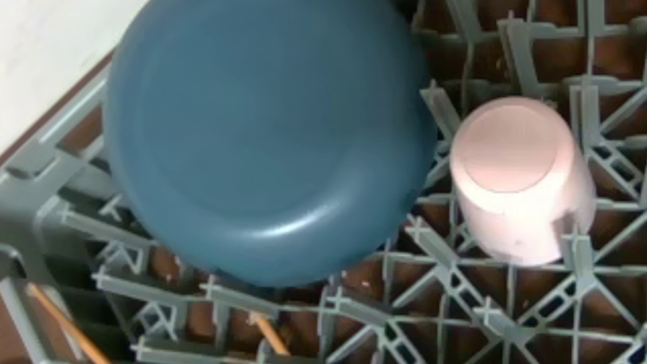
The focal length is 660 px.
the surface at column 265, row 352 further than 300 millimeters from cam yes
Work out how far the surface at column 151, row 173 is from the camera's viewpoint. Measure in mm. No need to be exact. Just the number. 368
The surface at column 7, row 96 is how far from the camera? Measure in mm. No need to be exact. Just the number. 557
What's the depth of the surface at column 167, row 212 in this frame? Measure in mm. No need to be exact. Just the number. 368
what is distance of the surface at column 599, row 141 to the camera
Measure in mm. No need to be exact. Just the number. 375
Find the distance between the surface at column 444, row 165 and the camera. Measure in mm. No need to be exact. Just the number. 405
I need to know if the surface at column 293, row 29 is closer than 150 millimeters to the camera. no
